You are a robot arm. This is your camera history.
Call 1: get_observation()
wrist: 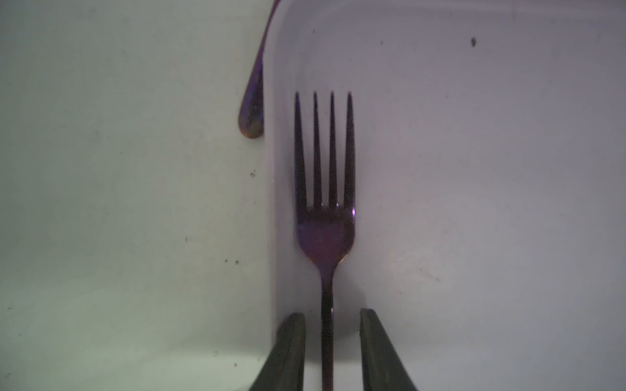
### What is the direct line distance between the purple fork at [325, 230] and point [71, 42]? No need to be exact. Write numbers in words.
Four inches

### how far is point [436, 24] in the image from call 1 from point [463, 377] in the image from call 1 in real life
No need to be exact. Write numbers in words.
Six inches

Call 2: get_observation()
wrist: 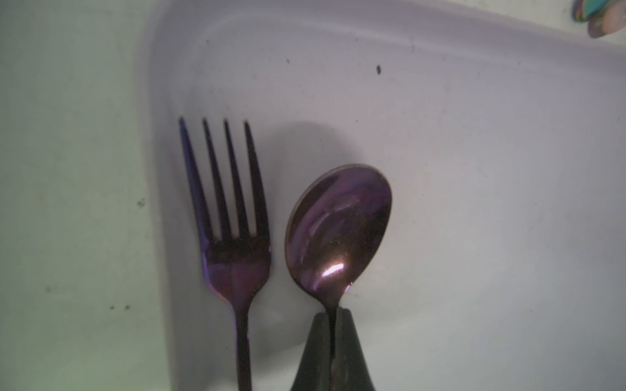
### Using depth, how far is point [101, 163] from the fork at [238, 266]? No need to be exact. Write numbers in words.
Two inches

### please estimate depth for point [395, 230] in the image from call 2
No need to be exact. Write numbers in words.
Four inches

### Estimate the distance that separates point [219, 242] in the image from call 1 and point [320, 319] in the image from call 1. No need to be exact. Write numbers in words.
Two inches

